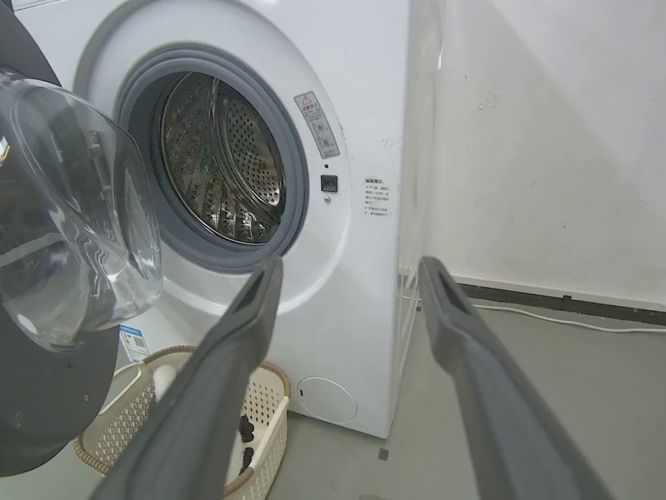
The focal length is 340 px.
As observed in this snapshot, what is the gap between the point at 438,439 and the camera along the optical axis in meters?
0.63

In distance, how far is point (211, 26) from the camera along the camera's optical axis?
409 mm

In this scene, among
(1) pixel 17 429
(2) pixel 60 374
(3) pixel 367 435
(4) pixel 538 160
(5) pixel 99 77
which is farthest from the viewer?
(4) pixel 538 160

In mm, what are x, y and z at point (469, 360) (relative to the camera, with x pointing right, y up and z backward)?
(30, -24, -73)

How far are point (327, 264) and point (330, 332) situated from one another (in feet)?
0.37

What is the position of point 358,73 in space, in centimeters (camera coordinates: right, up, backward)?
(2.7, 18.9, -36.1)

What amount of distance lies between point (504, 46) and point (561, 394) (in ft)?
2.49

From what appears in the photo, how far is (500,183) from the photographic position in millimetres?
843

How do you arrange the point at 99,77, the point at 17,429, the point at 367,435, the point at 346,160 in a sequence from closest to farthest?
1. the point at 17,429
2. the point at 346,160
3. the point at 99,77
4. the point at 367,435

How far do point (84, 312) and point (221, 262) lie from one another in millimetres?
260

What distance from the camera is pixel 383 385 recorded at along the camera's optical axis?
541 mm

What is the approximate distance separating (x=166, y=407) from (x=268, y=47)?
0.43 m

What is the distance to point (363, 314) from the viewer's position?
1.618 ft

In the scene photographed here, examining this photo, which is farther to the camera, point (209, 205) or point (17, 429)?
point (209, 205)

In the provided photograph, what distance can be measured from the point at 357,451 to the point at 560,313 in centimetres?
68.2

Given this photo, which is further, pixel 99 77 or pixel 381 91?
pixel 99 77

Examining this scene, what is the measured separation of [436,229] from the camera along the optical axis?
3.110ft

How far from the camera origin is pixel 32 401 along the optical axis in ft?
0.87

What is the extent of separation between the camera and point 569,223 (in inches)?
32.54

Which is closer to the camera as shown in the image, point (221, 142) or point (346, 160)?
point (346, 160)

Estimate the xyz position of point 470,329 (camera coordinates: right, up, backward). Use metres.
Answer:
(0.031, -0.018, -0.077)

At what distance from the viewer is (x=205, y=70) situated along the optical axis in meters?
0.43

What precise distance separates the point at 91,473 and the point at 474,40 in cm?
114.9
